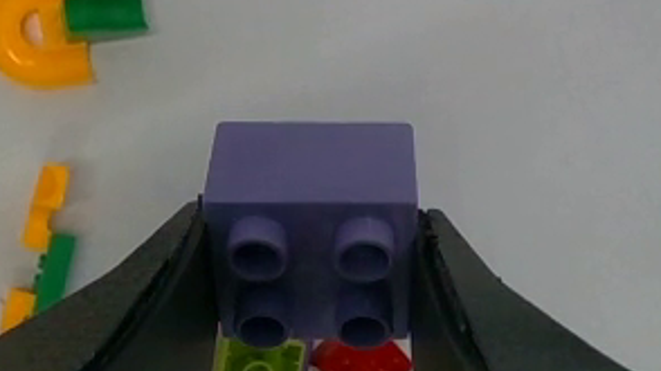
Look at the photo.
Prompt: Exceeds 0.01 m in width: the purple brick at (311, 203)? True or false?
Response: True.

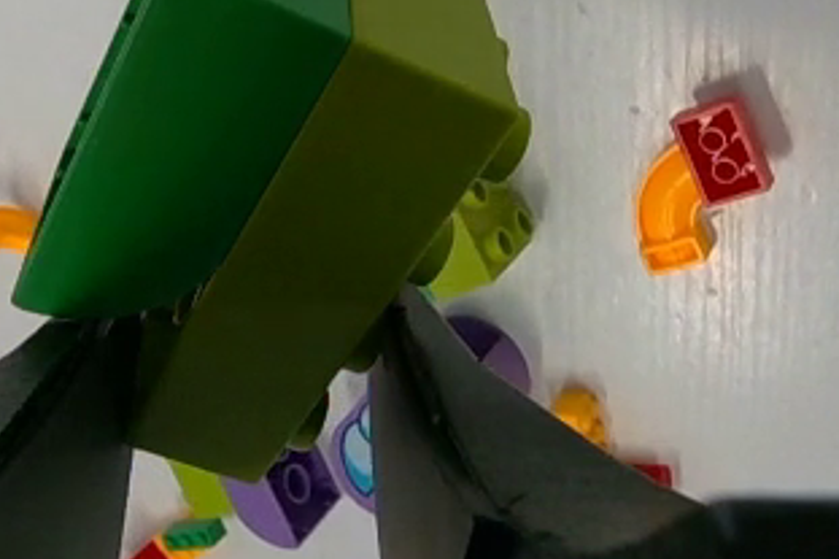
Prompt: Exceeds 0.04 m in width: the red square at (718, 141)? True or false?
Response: False.

